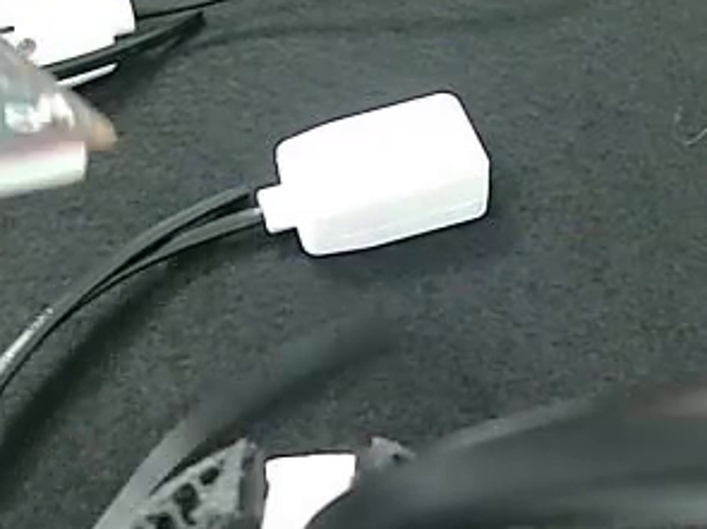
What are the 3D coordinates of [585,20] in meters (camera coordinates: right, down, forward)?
(0.069, -0.072, 0.325)

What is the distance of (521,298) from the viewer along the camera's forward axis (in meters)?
0.261

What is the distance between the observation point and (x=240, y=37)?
1.055 ft

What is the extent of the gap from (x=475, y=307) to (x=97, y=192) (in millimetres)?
102

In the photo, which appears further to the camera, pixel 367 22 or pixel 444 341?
pixel 367 22

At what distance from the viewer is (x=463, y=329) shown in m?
0.255

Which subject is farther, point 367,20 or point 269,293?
point 367,20

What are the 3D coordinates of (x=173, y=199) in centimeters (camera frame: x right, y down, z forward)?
(-4.6, -1.6, 28.2)

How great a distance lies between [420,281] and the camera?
0.265m

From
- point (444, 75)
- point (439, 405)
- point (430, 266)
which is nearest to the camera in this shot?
point (439, 405)

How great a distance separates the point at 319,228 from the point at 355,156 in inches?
0.78

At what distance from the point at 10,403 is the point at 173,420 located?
0.037 m

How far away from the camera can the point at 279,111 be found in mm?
302

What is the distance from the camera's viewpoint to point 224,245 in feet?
0.892

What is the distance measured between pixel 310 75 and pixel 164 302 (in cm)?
8.7

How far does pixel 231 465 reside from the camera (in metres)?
0.125

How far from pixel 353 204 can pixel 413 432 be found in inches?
2.23

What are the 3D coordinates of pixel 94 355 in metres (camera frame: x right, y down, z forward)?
(-0.060, 0.021, 0.251)

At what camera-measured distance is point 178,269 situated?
0.267 m

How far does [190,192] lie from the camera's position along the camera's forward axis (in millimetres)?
283

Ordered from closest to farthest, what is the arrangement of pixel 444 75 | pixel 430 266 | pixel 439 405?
pixel 439 405 < pixel 430 266 < pixel 444 75

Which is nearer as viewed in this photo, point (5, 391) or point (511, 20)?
point (5, 391)

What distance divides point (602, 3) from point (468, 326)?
128 millimetres
